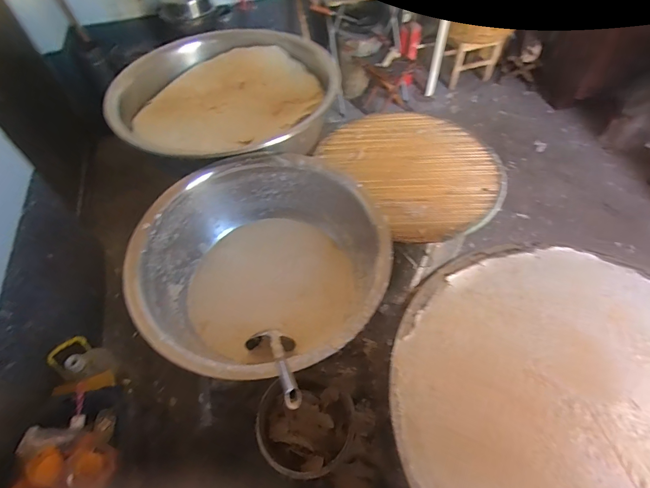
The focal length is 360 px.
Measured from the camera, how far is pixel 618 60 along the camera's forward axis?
75.57 inches

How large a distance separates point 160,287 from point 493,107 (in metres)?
2.282

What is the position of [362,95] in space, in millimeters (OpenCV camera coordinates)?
(233, -915, 2191)

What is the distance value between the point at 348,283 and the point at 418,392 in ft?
1.241

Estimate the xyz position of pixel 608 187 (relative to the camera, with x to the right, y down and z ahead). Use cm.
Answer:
(146.7, -28.9, 183.9)

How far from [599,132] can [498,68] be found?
2.455ft

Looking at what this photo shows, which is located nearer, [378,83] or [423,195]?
[423,195]

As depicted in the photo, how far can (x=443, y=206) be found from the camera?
1.058 m

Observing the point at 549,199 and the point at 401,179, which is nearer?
the point at 401,179

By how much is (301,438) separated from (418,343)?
1.950ft

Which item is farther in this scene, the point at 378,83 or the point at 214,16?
the point at 378,83

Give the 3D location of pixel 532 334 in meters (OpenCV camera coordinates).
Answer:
(0.350, 0.152, 0.601)

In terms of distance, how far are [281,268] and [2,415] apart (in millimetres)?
748

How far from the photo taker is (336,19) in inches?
79.14

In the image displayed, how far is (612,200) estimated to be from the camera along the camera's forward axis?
1811mm

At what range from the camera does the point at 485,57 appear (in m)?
2.459

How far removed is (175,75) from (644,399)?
1413 millimetres

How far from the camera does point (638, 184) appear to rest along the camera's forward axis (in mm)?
1795

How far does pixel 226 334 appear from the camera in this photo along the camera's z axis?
2.805 feet

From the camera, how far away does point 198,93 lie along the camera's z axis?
119.2cm

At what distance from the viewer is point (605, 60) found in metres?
1.976

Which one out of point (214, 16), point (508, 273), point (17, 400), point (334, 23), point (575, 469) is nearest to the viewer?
point (575, 469)

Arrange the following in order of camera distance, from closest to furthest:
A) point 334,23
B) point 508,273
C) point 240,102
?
point 508,273, point 240,102, point 334,23
